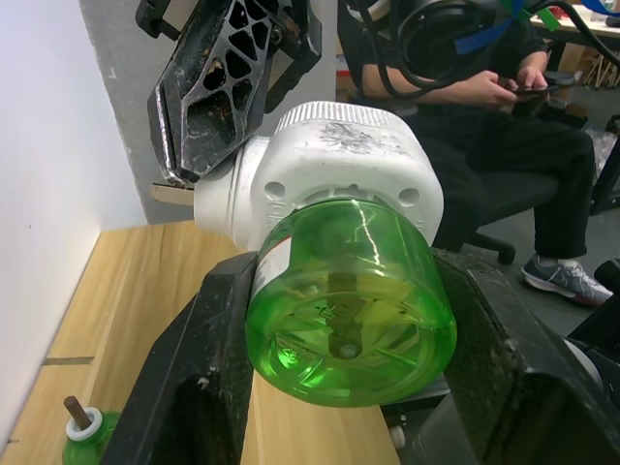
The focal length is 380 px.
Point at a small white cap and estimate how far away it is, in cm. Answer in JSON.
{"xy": [78, 435], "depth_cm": 24.6}
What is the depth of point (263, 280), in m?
0.077
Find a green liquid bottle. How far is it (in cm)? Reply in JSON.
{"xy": [352, 326], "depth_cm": 7.5}
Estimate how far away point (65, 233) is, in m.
0.433
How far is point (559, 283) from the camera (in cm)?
112.4
